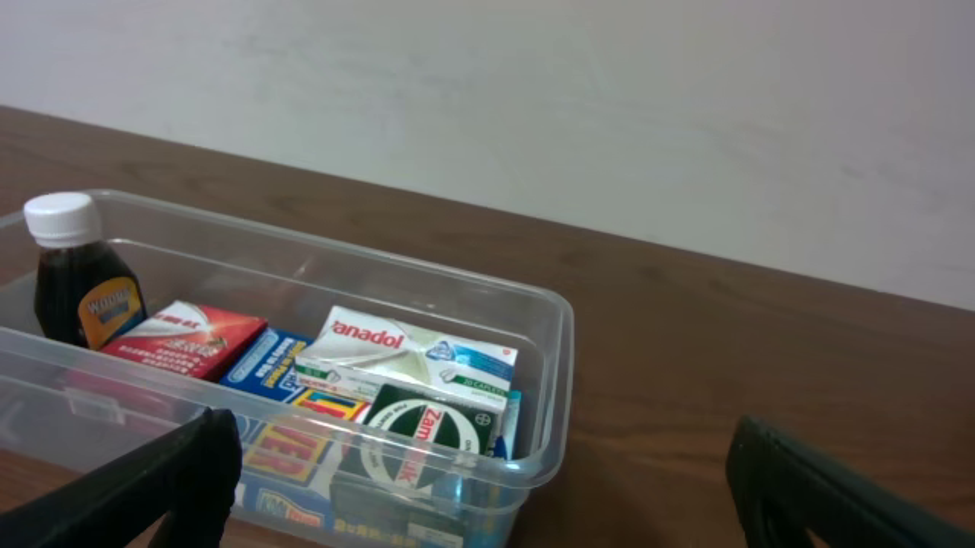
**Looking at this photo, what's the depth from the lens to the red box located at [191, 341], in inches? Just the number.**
11.4

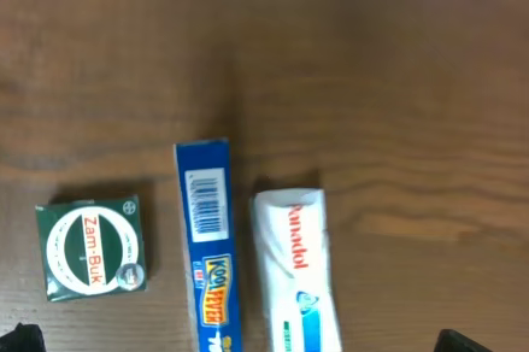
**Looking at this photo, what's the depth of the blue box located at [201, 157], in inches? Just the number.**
7.5

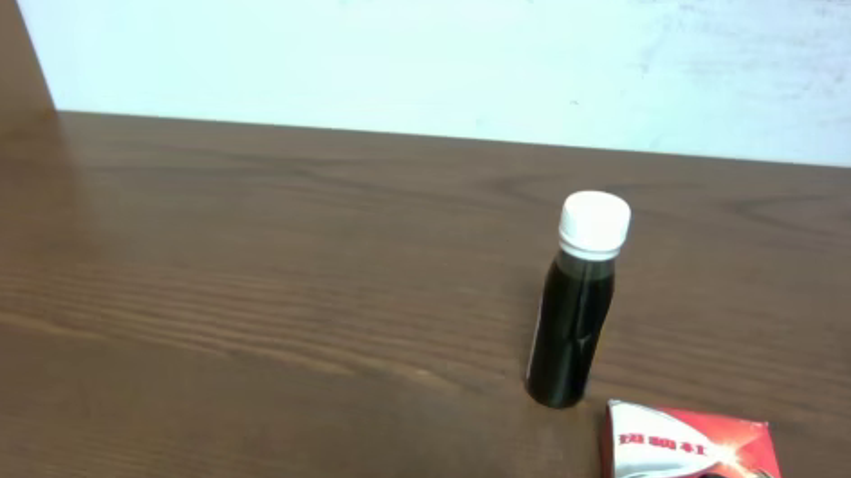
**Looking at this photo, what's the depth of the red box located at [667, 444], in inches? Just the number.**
10.1

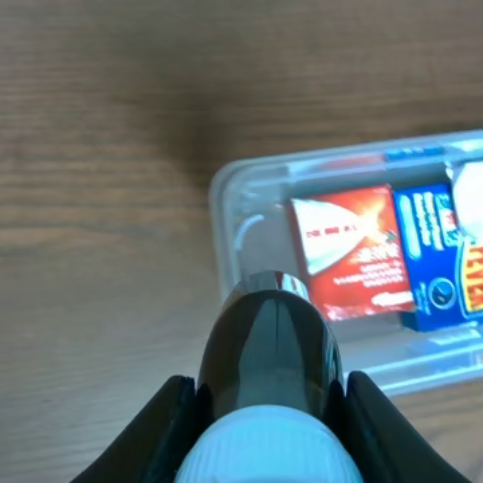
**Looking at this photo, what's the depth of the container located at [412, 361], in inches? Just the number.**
12.9

